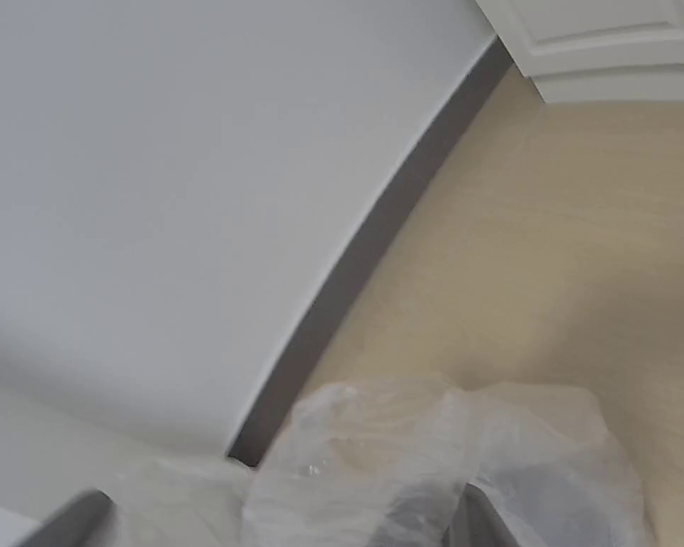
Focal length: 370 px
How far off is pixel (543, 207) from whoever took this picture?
Approximately 554 millimeters
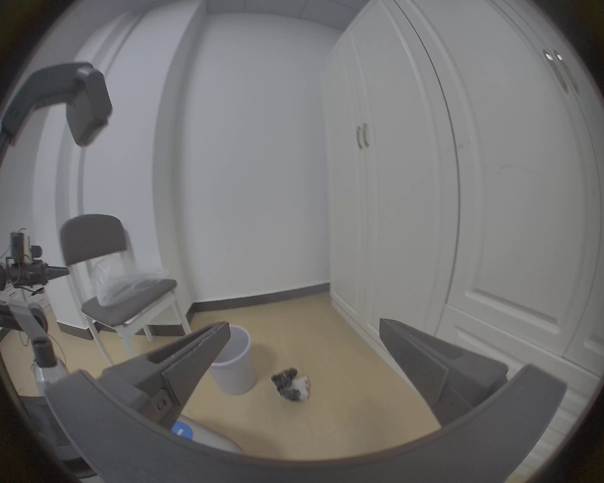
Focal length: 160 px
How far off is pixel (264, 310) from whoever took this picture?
Approximately 1167 millimeters
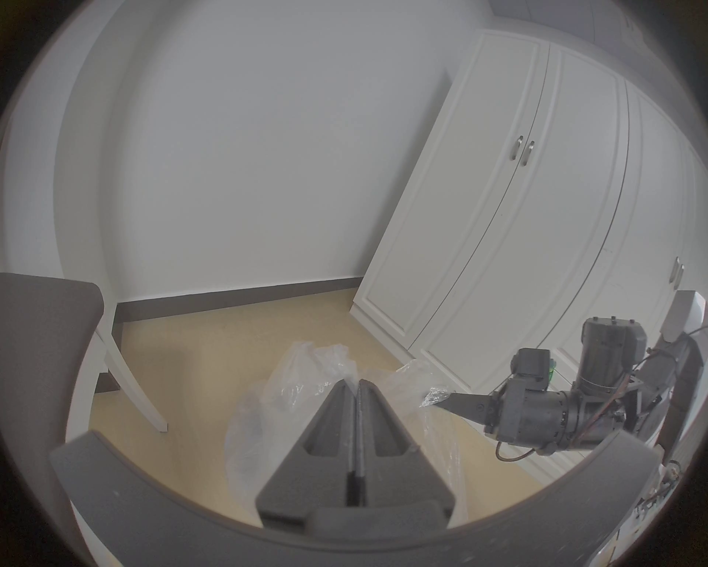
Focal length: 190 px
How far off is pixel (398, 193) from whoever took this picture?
Approximately 1105 millimeters
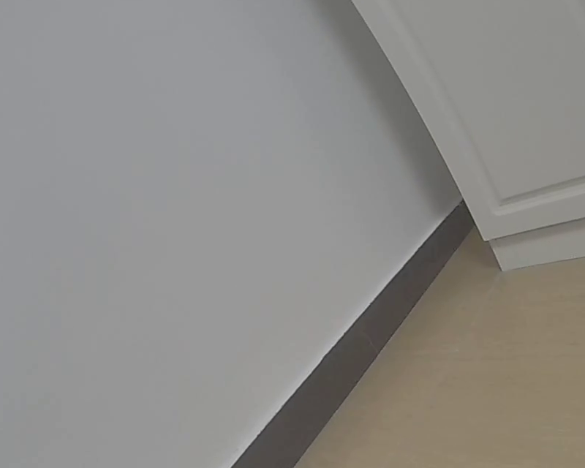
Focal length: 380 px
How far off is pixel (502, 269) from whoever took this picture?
Approximately 753 millimeters
